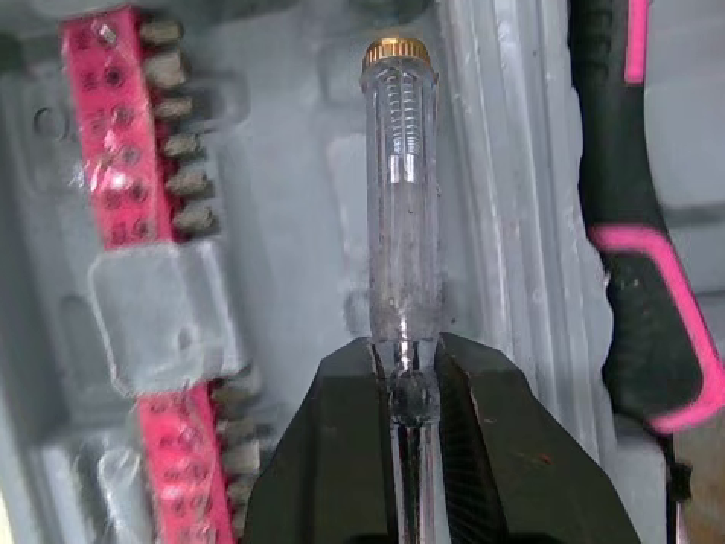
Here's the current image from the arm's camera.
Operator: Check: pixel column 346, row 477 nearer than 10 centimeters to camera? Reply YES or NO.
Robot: YES
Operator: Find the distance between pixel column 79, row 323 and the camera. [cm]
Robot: 13.8 centimeters
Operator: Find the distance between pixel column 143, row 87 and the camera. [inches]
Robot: 4.7 inches
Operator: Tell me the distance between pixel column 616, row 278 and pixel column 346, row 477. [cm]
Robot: 7.9 centimeters
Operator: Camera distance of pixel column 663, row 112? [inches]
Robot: 4.6 inches
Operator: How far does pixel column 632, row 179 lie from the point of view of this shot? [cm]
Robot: 11.6 centimeters
